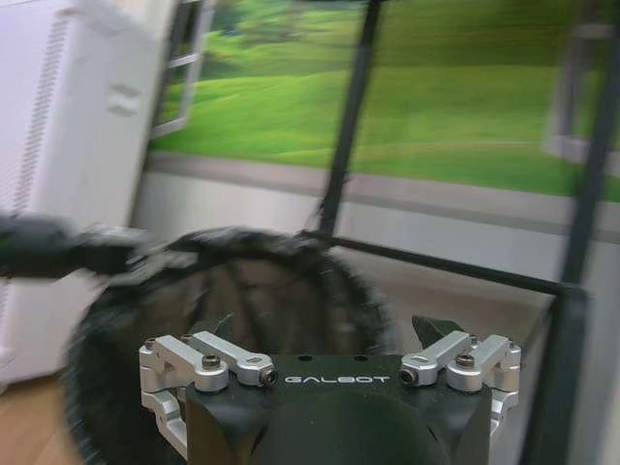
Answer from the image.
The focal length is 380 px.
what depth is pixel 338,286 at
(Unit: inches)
~14 inches
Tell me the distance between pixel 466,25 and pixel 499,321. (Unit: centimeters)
~73 centimeters
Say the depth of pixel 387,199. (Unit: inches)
~40 inches
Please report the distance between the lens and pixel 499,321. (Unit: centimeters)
~85 centimeters
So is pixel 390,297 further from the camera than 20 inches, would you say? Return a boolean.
true
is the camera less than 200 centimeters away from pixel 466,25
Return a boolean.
true
